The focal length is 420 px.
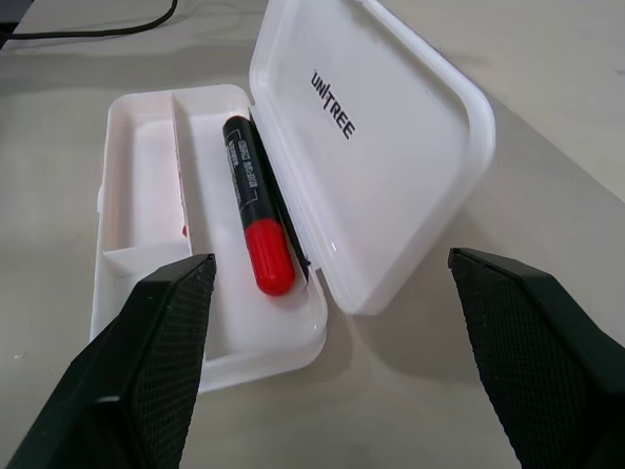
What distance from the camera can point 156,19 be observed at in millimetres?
373

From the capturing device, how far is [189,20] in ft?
1.23

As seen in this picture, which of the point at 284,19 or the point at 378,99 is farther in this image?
the point at 284,19

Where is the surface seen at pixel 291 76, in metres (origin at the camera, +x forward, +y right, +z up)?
(0.212, -0.011, 0.082)

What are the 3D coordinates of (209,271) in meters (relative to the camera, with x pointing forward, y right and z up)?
(0.100, -0.025, -0.009)

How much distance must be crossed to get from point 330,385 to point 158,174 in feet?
0.46

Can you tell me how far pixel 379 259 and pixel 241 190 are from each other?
85 mm

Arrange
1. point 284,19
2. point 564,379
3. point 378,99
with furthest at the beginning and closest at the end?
point 284,19
point 378,99
point 564,379

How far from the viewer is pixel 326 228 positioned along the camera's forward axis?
0.17 meters

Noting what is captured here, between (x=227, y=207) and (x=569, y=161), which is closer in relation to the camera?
(x=227, y=207)

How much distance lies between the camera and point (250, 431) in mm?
132

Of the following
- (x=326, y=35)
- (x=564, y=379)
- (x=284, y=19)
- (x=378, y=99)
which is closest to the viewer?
(x=564, y=379)

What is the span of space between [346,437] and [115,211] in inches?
5.45

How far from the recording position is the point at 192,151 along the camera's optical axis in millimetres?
229

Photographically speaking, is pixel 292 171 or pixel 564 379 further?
pixel 292 171

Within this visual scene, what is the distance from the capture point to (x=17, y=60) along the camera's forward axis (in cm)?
30.8

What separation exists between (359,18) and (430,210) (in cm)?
8.8

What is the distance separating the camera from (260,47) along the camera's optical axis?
0.24 metres

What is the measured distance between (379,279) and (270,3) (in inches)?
7.00

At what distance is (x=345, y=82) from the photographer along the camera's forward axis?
0.16m

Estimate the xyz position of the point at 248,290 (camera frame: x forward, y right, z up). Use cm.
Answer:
(17.0, -2.7, -2.3)

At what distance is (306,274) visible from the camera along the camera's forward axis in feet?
0.55

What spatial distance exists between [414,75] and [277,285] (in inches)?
3.53
